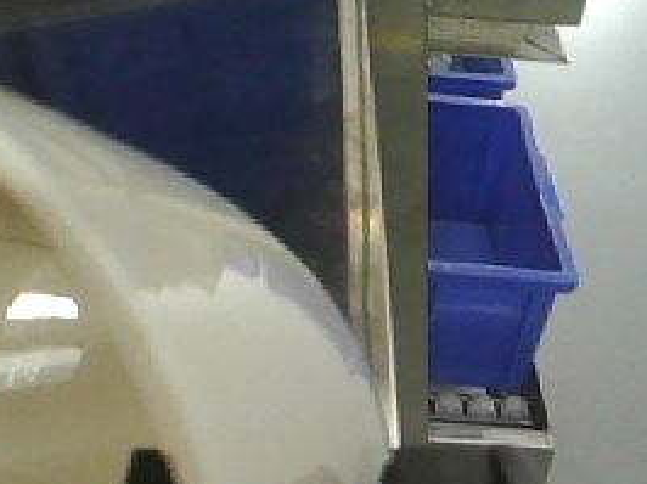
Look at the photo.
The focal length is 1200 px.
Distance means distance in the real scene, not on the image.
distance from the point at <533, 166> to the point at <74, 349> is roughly 1.197 m
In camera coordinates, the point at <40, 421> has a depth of 0.162 m.
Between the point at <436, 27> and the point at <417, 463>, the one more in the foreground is the point at <417, 463>.
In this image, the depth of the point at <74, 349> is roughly 0.163 m.
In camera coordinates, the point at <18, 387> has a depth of 0.164 m.
